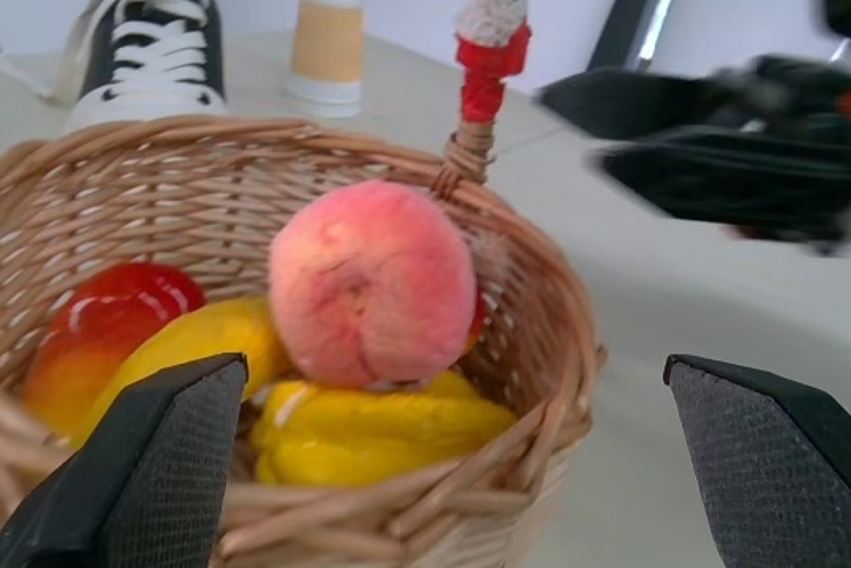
In cm, what is the displacement from the camera's optical center to the pink peach? Use the axes x right, y down, z forward.
=> (-0.8, -1.3, 18.1)
Report the vector from the camera to the yellow banana as three numbers in cm, with axes x right, y down, z forward.
=> (-0.9, 2.8, 18.9)
